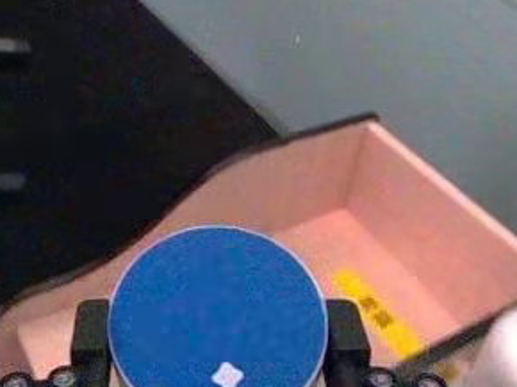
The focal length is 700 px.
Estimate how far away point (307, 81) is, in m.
0.514
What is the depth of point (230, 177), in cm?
30.1
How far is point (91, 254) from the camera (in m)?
0.433
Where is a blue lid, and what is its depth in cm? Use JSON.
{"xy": [218, 318], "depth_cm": 14.9}
